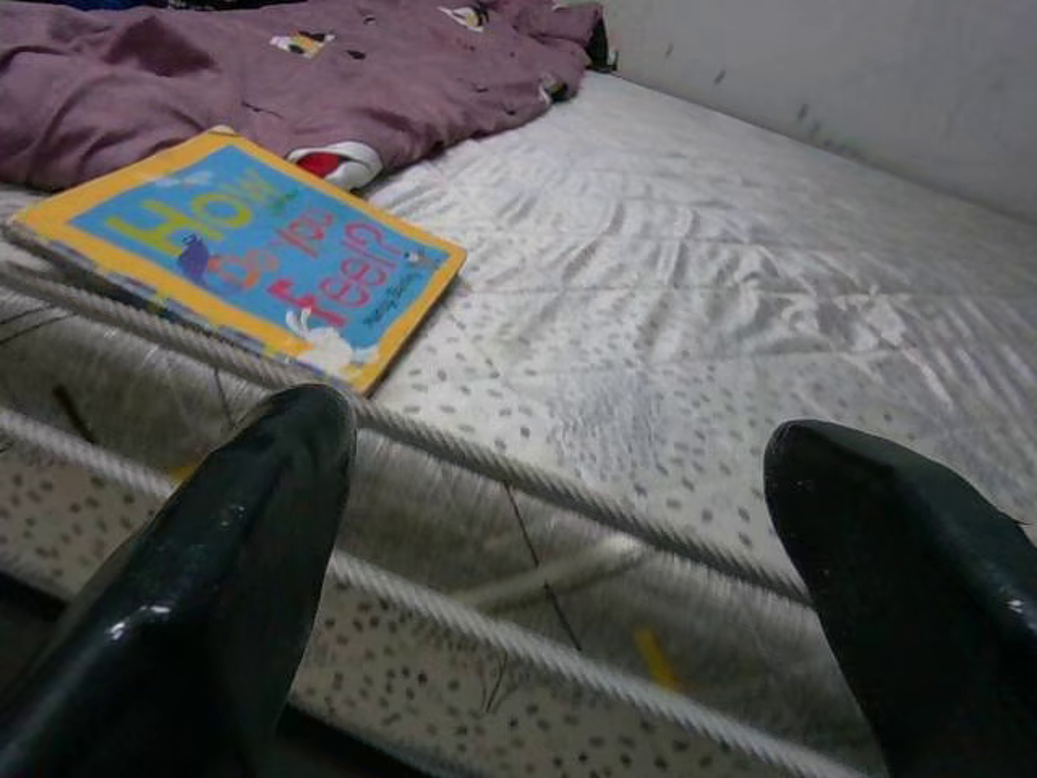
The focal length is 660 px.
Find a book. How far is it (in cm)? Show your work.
Location: (229, 243)
Endpoints: (104, 177), (419, 322)
Apparent size = √((419 - 104)² + (322 - 177)²) = 347 px
Actual size ≈ 18.6 cm
Depth = focal length × actual size / apparent size = 660 × 18.6 / 347 = 35.4 cm
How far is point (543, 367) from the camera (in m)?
0.38
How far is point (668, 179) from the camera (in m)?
0.81
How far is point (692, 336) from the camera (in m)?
0.47
